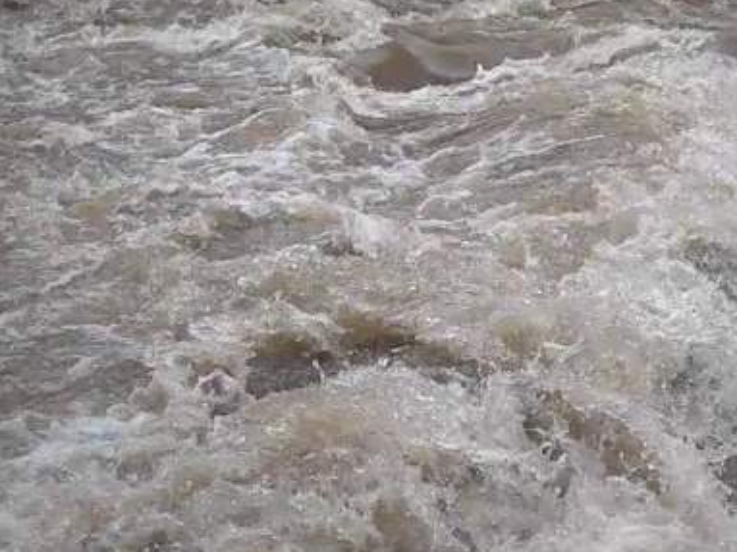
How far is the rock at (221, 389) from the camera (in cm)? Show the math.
Edges: (211, 371), (233, 412)
True size ≈ 14.4 cm
Size in pixels = √((233 − 211)² + (412 − 371)²) = 47 px
Focal length ≈ 1380 px
Depth = focal length × true size ÷ size in pixels = 1380 × 14.4 ÷ 47 = 422.8 cm
